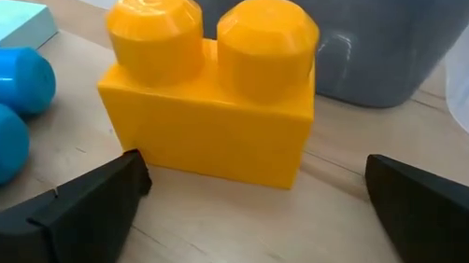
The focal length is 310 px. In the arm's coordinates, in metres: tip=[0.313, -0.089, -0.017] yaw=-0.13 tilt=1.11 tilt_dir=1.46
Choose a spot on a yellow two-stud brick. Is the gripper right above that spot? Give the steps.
Yellow two-stud brick: at (207, 98)
Spot straight below the gripper: (256, 165)
Error right in the picture: about -0.014 m
Error up in the picture: about -0.001 m
Picture right, in the arm's axes = (cos(yaw), sin(yaw)) = (cos(-0.13), sin(-0.13)) = (0.992, -0.130)
Picture up, in the arm's axes = (-sin(yaw), cos(yaw)) = (0.130, 0.992)
Move = error right * picture right + error up * picture up = -0.014 * (0.992, -0.130) + (-0.001) * (0.130, 0.992) = (-0.014, 0.001) m
Target = tip + move = (0.313, -0.089) + (-0.014, 0.001) = (0.299, -0.088) m
Distance to move = sqrt((-0.014)^2 + 0.001^2) = 0.014 m
Lined up (within 0.02 m)? 0.014 < 0.02, so yes
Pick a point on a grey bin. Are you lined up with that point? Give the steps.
Grey bin: at (367, 9)
Spot straight below the gripper: (256, 165)
Error right in the picture: about 0.039 m
Error up in the picture: about 0.034 m
Picture right, in the arm's axes = (cos(yaw), sin(yaw)) = (cos(-0.13), sin(-0.13)) = (0.992, -0.130)
Picture up, in the arm's axes = (-sin(yaw), cos(yaw)) = (0.130, 0.992)
Move = error right * picture right + error up * picture up = 0.039 * (0.992, -0.130) + 0.034 * (0.130, 0.992) = (0.043, 0.029) m
Target = tip + move = (0.313, -0.089) + (0.043, 0.029) = (0.356, -0.060) m
Distance to move = sqrt(0.043^2 + 0.029^2) = 0.052 m
Lined up (within 0.02 m)? 0.052 >= 0.02, so no
